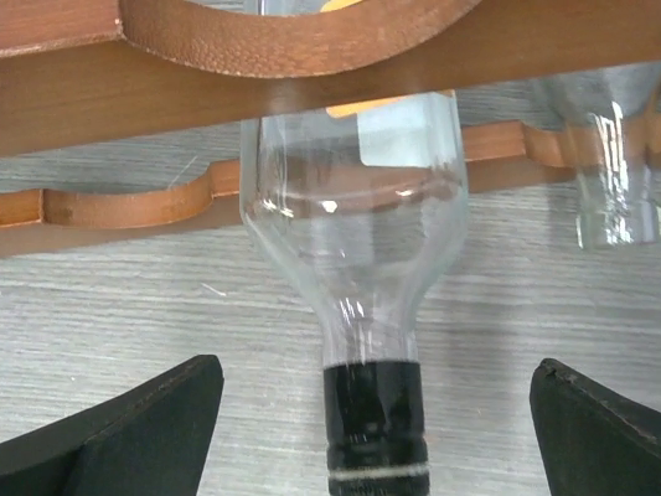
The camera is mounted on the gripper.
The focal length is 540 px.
Operator: To bring the scalloped rail at (39, 220) toward the bottle at (354, 195), should the gripper drag it leftward in the image?
Robot: no
Operator: To bring the bottle at (354, 195) into the middle of the view after focusing on the scalloped rail at (39, 220), should I tell the operator to pan left or right?
Robot: right
